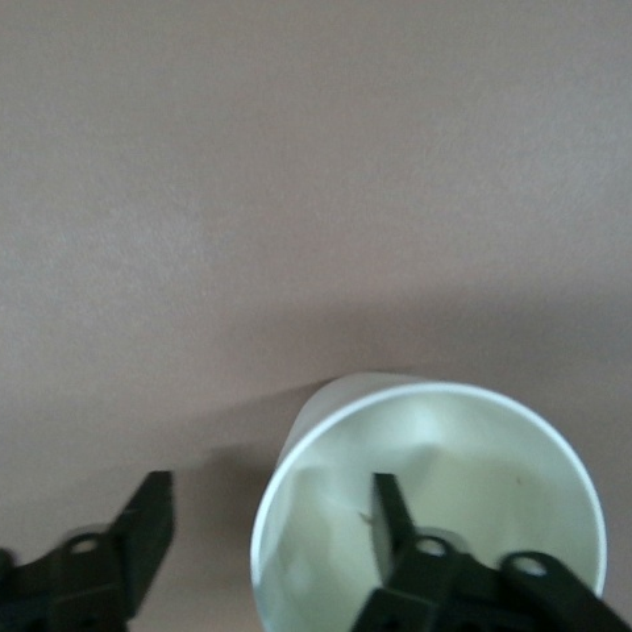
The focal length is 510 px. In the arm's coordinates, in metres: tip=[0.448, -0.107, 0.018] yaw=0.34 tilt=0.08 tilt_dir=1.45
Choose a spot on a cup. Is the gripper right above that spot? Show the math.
Cup: pixel (485, 470)
Spot straight below the gripper: (271, 514)
Gap right in the picture ≈ 0.069 m
Gap up in the picture ≈ 0.012 m
Picture right, in the arm's axes = (cos(yaw), sin(yaw)) = (cos(0.34), sin(0.34)) = (0.943, 0.333)
Picture up, in the arm's axes = (-sin(yaw), cos(yaw)) = (-0.333, 0.943)
Move = gap right * picture right + gap up * picture up = 0.069 * (0.943, 0.333) + 0.012 * (-0.333, 0.943) = (0.061, 0.034) m
Target = tip + move = (0.448, -0.107) + (0.061, 0.034) = (0.509, -0.073) m
Distance to move = sqrt(0.061^2 + 0.034^2) = 0.070 m
Lined up (within 0.02 m)? 0.070 >= 0.02, so no
